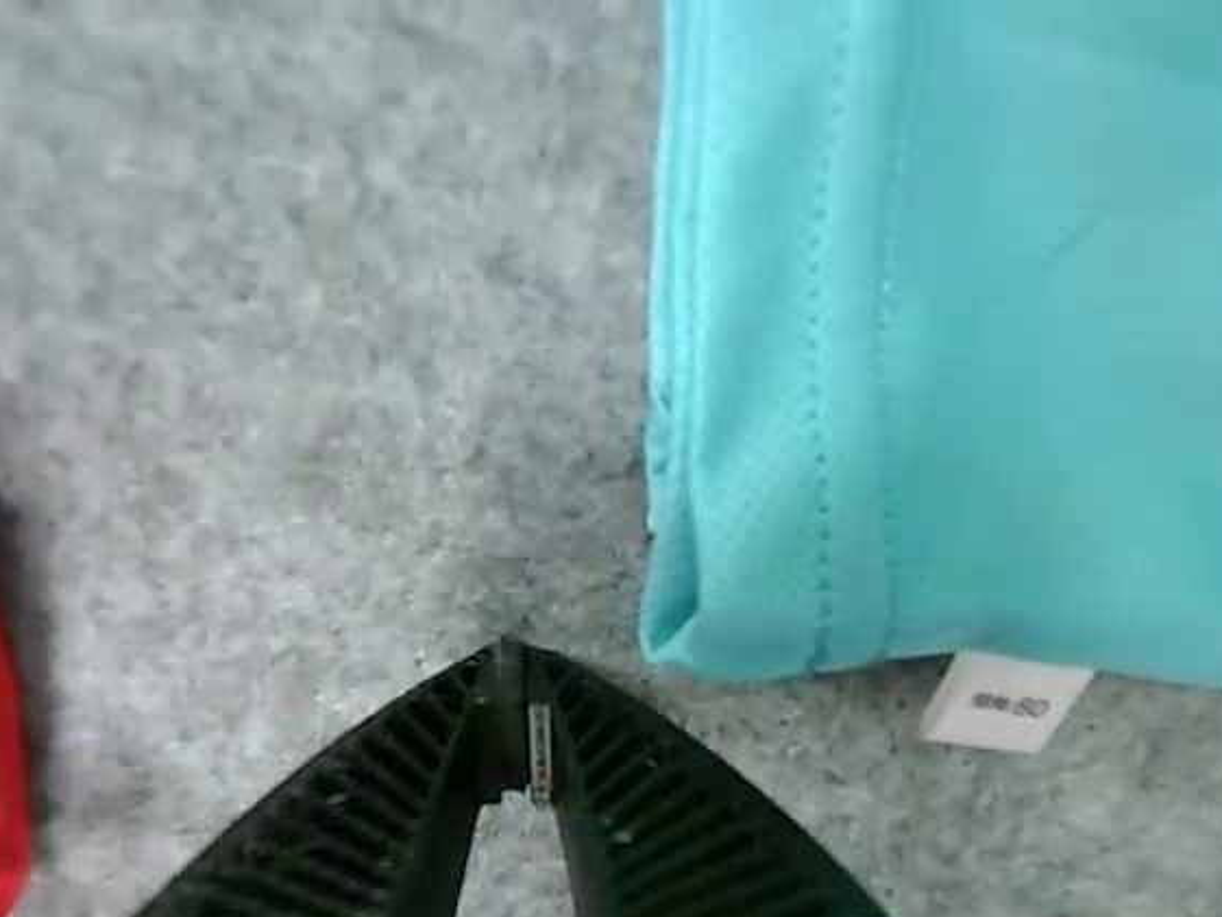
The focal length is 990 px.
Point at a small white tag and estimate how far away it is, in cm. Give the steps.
Pixel: (992, 702)
Opposite edges: (935, 694), (1066, 713)
Size in pixels = sqrt((1066 - 935)**2 + (713 - 694)**2) = 132 px
Real size ~ 1.7 cm
Depth = focal length * real size / size in pixels = 990 * 1.7 / 132 = 12.8 cm
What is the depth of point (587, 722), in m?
0.110
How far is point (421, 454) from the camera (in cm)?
11.4
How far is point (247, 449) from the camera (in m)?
0.114
